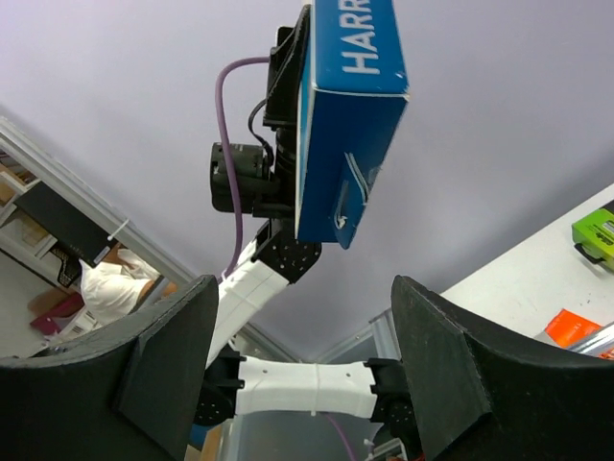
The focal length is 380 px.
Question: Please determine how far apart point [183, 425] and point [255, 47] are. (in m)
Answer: roughly 0.598 m

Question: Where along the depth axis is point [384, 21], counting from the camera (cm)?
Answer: Depth: 14.9 cm.

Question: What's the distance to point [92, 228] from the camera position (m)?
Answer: Depth: 0.778 m.

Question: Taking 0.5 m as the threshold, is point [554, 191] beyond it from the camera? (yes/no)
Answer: Yes.

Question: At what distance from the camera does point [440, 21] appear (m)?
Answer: Estimated at 0.586 m.

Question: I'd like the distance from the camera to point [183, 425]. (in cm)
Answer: Its depth is about 10.8 cm.

